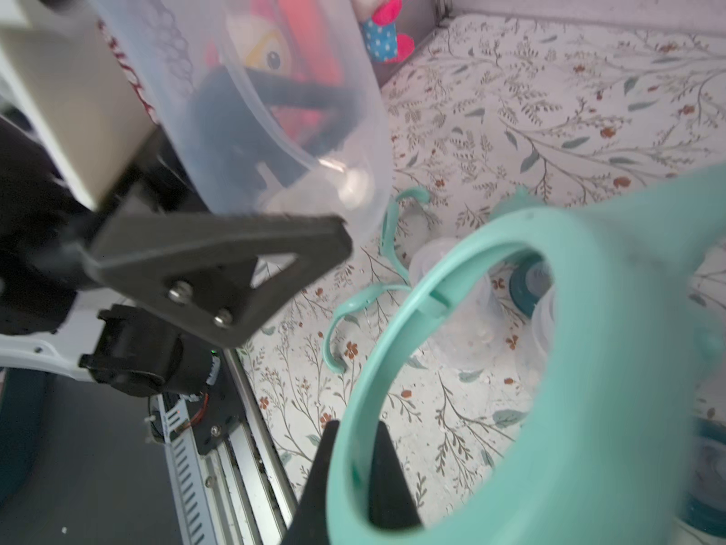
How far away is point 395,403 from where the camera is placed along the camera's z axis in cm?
32.8

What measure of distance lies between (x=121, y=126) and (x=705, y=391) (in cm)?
41.4

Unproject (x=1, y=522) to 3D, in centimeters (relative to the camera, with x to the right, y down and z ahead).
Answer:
(-55.9, 35.9, 46.2)

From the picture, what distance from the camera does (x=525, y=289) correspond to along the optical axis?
308 mm

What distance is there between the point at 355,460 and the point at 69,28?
0.478ft

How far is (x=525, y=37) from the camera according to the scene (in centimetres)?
51.3

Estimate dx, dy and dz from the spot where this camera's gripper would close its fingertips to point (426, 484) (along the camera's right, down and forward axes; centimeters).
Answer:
(6.0, 13.3, 18.9)

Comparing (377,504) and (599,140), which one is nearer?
(377,504)

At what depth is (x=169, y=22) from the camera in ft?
0.256

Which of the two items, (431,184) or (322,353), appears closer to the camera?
(322,353)

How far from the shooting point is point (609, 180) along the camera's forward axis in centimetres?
35.0

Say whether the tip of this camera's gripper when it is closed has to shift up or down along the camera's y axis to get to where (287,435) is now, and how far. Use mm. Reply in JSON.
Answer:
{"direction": "down", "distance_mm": 127}

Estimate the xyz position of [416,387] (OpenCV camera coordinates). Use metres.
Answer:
(0.056, 0.113, 0.326)

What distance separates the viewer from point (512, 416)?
0.932ft

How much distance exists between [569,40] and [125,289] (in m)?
0.642

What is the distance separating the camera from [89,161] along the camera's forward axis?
111 millimetres

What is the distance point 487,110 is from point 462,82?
3.53 inches

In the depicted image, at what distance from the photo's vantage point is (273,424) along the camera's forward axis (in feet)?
1.208

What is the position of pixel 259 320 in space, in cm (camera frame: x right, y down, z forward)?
(-4.3, 1.8, 12.6)

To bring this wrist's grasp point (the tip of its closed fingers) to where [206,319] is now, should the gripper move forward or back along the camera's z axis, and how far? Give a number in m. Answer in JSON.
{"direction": "forward", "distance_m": 0.020}

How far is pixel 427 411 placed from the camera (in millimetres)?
312

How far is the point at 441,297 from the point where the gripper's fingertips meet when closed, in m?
0.049

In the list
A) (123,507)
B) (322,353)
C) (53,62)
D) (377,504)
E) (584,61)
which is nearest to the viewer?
(377,504)

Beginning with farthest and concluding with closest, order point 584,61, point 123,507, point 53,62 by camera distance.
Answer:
1. point 584,61
2. point 123,507
3. point 53,62

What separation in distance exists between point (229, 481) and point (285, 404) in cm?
9.9

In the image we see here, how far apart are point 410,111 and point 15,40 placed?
53.2 cm

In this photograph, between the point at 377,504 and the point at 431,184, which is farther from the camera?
the point at 431,184
